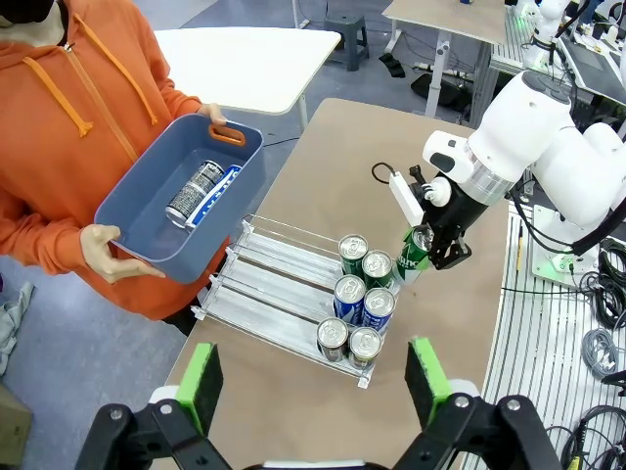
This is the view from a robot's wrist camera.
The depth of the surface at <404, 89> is 252 cm.
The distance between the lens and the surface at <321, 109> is 104 cm.
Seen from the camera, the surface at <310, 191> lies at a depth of 87 cm.
